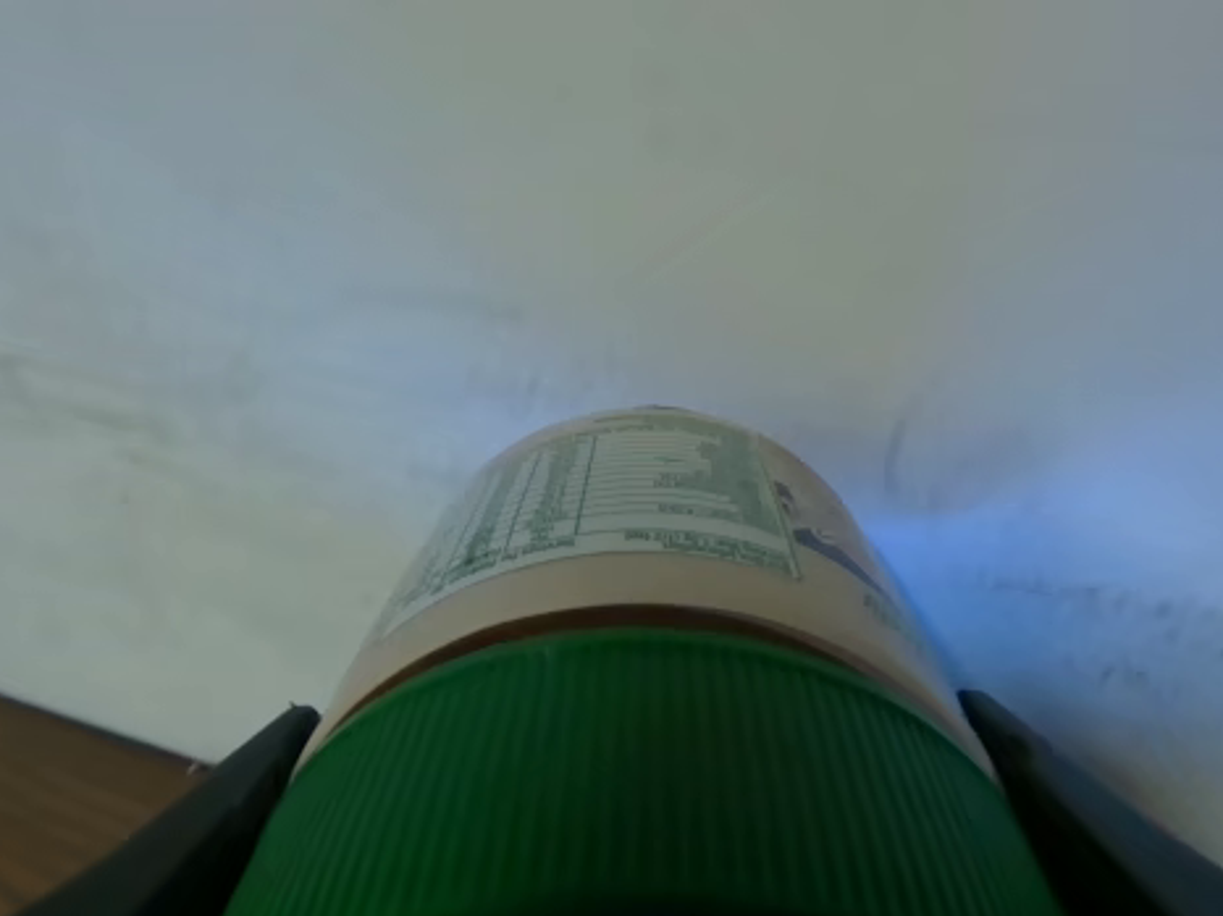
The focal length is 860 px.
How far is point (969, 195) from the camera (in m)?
0.106
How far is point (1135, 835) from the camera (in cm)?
6.3
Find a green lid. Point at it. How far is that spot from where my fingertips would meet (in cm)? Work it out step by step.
Where the fingertips would meet: pixel (623, 781), depth ≈ 9.5 cm
Green lid: pixel (599, 772), depth ≈ 5.7 cm
Ahead = object depth − fingertip depth = 5.7 − 9.5 = -3.8 cm
Right of the fingertips ≈ -0.1 cm
Down from the fingertips ≈ -1.5 cm
Distance = √(ahead² + right² + down²) = √((-3.8)² + (-0.1)² + (-1.5)²) = 4.1 cm
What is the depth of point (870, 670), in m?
0.073
